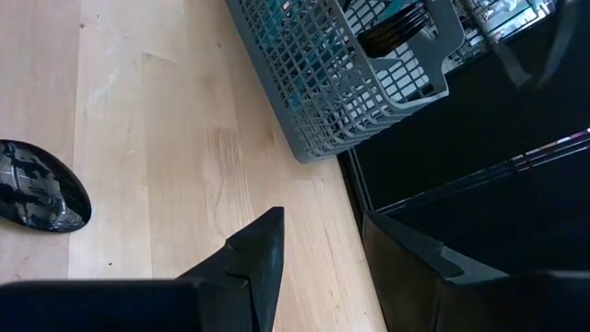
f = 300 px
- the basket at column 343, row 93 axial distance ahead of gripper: 21.6 cm
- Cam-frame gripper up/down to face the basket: up
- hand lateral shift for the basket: right 3.7 cm
